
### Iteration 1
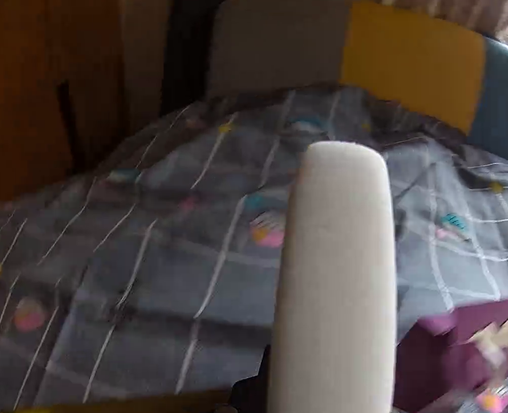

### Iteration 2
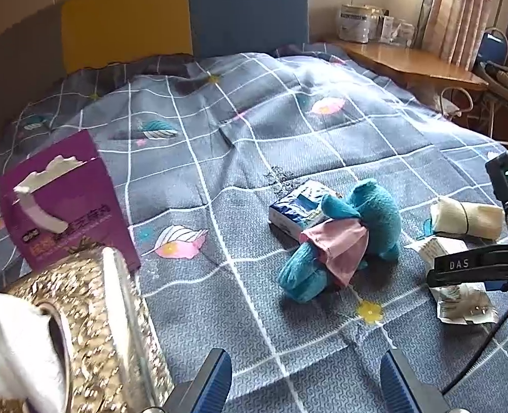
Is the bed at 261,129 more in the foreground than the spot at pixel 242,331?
No.
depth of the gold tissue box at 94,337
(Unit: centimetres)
14.9 centimetres.
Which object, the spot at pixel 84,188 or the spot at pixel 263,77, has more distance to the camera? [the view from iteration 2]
The spot at pixel 263,77.
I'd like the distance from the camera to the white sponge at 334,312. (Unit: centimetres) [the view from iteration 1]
5.0 centimetres.
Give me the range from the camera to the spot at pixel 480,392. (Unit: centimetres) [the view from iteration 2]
18.7 centimetres.
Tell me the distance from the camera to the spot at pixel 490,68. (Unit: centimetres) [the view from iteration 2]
127.9 centimetres.
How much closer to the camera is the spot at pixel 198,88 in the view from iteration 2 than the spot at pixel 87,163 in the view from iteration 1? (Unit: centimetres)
35.5 centimetres.
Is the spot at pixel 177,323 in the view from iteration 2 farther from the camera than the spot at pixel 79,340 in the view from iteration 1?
No.
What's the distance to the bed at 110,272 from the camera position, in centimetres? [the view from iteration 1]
37.1 centimetres.
